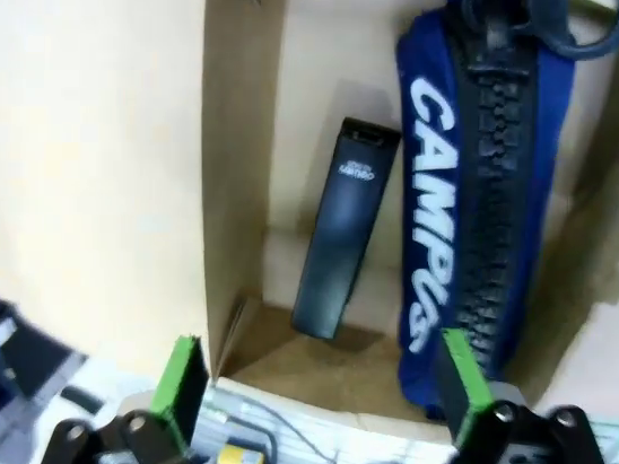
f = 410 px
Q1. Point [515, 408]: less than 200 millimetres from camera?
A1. yep

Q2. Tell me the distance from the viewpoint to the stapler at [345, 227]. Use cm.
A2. I'd estimate 21.5 centimetres.

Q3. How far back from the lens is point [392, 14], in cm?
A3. Approximately 18.5 centimetres.

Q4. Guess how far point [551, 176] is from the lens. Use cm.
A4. Roughly 12.8 centimetres from the viewpoint.

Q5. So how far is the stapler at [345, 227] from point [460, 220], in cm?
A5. roughly 8.2 centimetres

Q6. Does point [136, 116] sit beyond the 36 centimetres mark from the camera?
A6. nope

